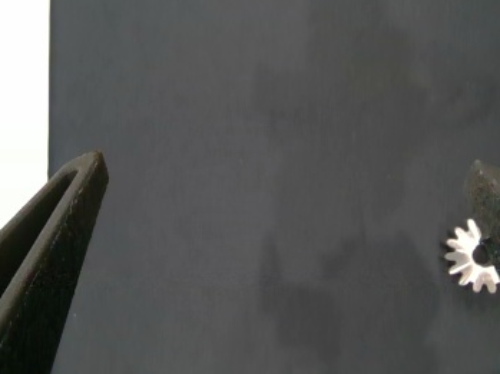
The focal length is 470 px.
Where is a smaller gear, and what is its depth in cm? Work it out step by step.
Location: (479, 274)
Opposite edges: (455, 230), (480, 289)
Span in pixels = √((480 - 455)² + (289 - 230)²) = 64 px
True span ≈ 4.4 cm
Distance = focal length × true span / span in pixels = 470 × 4.4 / 64 = 32.3 cm
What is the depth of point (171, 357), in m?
0.394
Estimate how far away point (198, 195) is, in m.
0.401
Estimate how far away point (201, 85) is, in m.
0.409
